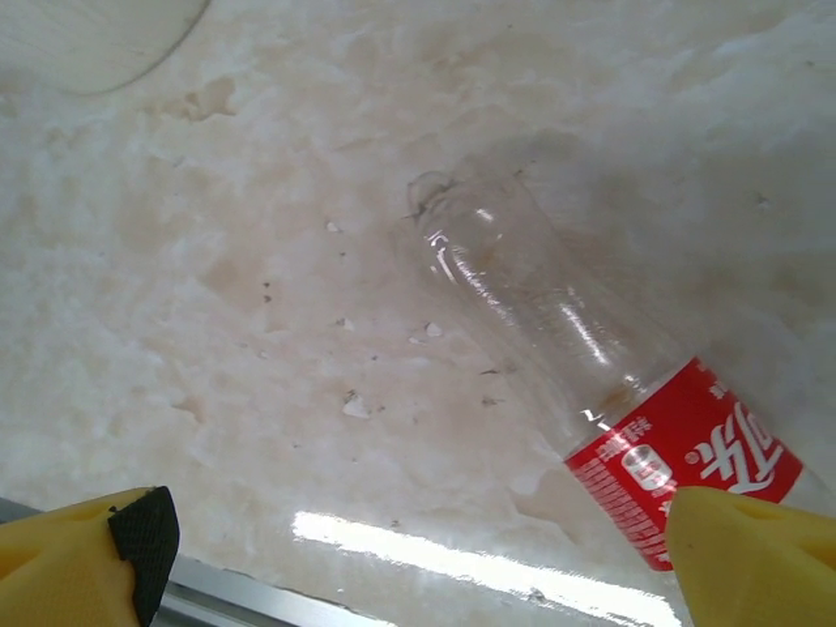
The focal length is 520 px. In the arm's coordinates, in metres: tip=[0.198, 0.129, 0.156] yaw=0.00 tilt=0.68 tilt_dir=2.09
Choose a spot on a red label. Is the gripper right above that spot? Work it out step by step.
Red label: pixel (679, 457)
Spot straight below the gripper: (543, 436)
Gap right in the picture ~ 0.051 m
Gap up in the picture ~ 0.001 m
Picture right, in the arm's axes = (cos(yaw), sin(yaw)) = (cos(0.00), sin(0.00)) = (1.000, 0.000)
Picture up, in the arm's axes = (-sin(yaw), cos(yaw)) = (0.000, 1.000)
Move = gap right * picture right + gap up * picture up = 0.051 * (1.000, 0.000) + 0.001 * (0.000, 1.000) = (0.051, 0.001) m
Goal = tip + move = (0.198, 0.129) + (0.051, 0.001) = (0.249, 0.130) m
Length of the move = sqrt(0.051**2 + 0.001**2) = 0.051 m
Lined up (within 0.02 m)? 0.051 >= 0.02, so no
